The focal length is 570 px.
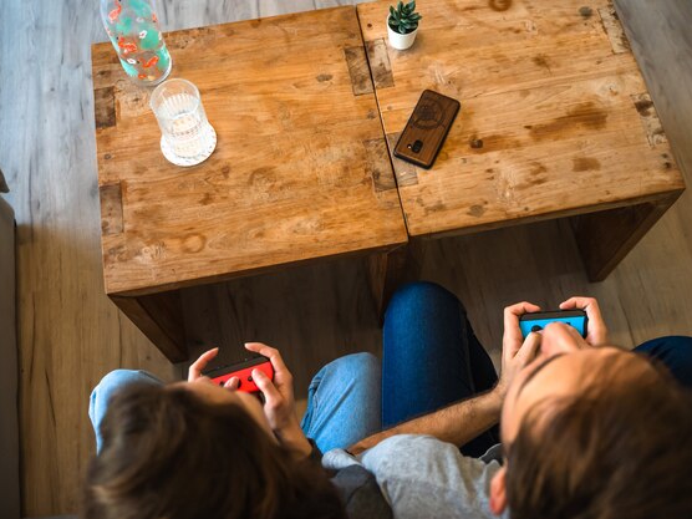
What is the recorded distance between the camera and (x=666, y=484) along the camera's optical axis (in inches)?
19.9

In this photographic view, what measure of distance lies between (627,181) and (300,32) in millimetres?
711

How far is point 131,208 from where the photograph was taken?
1.06 metres

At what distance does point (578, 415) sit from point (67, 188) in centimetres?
150

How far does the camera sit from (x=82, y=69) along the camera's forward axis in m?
1.73

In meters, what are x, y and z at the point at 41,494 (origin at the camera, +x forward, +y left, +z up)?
(1.32, 0.71, -0.55)

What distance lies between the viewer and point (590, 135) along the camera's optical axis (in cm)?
111

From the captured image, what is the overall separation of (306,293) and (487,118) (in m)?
0.66

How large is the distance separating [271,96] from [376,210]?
322mm

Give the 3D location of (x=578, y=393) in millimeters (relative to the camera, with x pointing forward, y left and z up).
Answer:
(562, -224, -130)

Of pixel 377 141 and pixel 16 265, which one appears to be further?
pixel 16 265

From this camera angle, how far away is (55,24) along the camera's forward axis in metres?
1.79

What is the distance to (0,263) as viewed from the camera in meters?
1.40

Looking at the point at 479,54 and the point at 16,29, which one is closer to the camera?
the point at 479,54

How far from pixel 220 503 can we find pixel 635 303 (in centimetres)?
130

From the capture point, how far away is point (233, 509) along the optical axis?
54 cm

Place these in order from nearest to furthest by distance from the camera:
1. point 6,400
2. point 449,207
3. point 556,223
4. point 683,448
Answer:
point 683,448 → point 449,207 → point 6,400 → point 556,223

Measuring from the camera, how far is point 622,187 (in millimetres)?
1080

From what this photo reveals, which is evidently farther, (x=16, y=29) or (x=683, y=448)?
(x=16, y=29)

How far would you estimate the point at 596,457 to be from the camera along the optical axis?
515 millimetres

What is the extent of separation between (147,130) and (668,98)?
1468mm

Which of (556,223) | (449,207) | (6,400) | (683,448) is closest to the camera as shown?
(683,448)

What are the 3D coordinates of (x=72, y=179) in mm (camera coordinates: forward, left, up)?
(1609, 776, 226)
